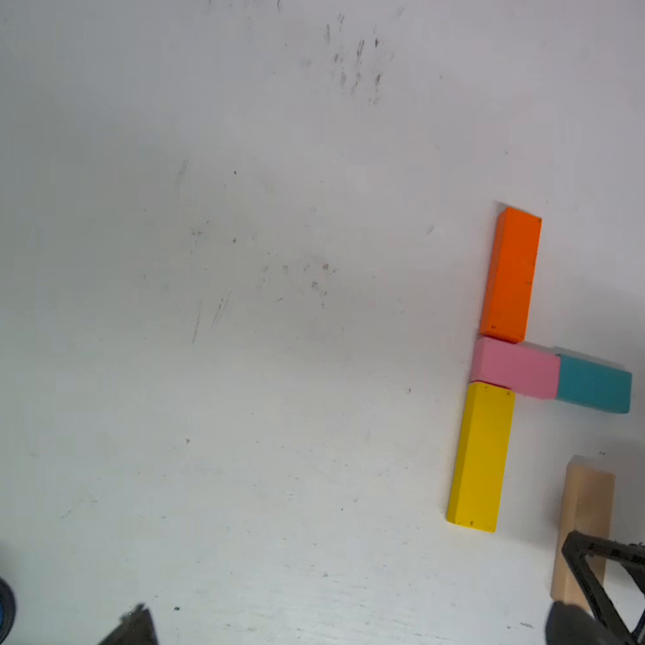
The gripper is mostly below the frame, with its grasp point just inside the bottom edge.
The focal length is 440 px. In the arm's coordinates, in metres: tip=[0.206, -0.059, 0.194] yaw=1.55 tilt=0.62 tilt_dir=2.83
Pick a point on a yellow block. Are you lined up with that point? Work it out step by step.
Yellow block: at (490, 402)
Where the gripper would land, going straight down: (303, 505)
Gap right in the picture ≈ 0.122 m
Gap up in the picture ≈ 0.062 m
Picture right, in the arm's axes = (cos(yaw), sin(yaw)) = (cos(1.55), sin(1.55)) = (0.021, 1.000)
Picture up, in the arm's axes = (-sin(yaw), cos(yaw)) = (-1.000, 0.021)
Move = gap right × picture right + gap up × picture up = 0.122 × (0.021, 1.000) + 0.062 × (-1.000, 0.021) = (-0.059, 0.123) m
New position = tip + move = (0.206, -0.059) + (-0.059, 0.123) = (0.147, 0.064) m
Length of the move = √((-0.059)² + 0.123²) = 0.136 m
Lined up (within 0.02 m)? 0.136 ≥ 0.02, so no
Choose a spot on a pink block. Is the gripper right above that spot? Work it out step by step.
Pink block: at (516, 367)
Where the gripper would land, going straight down: (303, 505)
Gap right in the picture ≈ 0.142 m
Gap up in the picture ≈ 0.084 m
Picture right, in the arm's axes = (cos(yaw), sin(yaw)) = (cos(1.55), sin(1.55)) = (0.021, 1.000)
Picture up, in the arm's axes = (-sin(yaw), cos(yaw)) = (-1.000, 0.021)
Move = gap right × picture right + gap up × picture up = 0.142 × (0.021, 1.000) + 0.084 × (-1.000, 0.021) = (-0.081, 0.144) m
New position = tip + move = (0.206, -0.059) + (-0.081, 0.144) = (0.125, 0.085) m
Length of the move = √((-0.081)² + 0.144²) = 0.165 m
Lined up (within 0.02 m)? 0.165 ≥ 0.02, so no
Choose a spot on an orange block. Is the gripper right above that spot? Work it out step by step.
Orange block: at (516, 246)
Where the gripper would land, going straight down: (303, 505)
Gap right in the picture ≈ 0.147 m
Gap up in the picture ≈ 0.165 m
Picture right, in the arm's axes = (cos(yaw), sin(yaw)) = (cos(1.55), sin(1.55)) = (0.021, 1.000)
Picture up, in the arm's axes = (-sin(yaw), cos(yaw)) = (-1.000, 0.021)
Move = gap right × picture right + gap up × picture up = 0.147 × (0.021, 1.000) + 0.165 × (-1.000, 0.021) = (-0.162, 0.150) m
New position = tip + move = (0.206, -0.059) + (-0.162, 0.150) = (0.044, 0.091) m
Length of the move = √((-0.162)² + 0.150²) = 0.221 m
Lined up (within 0.02 m)? 0.221 ≥ 0.02, so no
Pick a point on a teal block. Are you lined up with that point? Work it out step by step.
Teal block: at (594, 386)
Where the gripper would land, going straight down: (303, 505)
Gap right in the picture ≈ 0.203 m
Gap up in the picture ≈ 0.073 m
Picture right, in the arm's axes = (cos(yaw), sin(yaw)) = (cos(1.55), sin(1.55)) = (0.021, 1.000)
Picture up, in the arm's axes = (-sin(yaw), cos(yaw)) = (-1.000, 0.021)
Move = gap right × picture right + gap up × picture up = 0.203 × (0.021, 1.000) + 0.073 × (-1.000, 0.021) = (-0.069, 0.205) m
New position = tip + move = (0.206, -0.059) + (-0.069, 0.205) = (0.137, 0.146) m
Length of the move = √((-0.069)² + 0.205²) = 0.216 m
Lined up (within 0.02 m)? 0.216 ≥ 0.02, so no
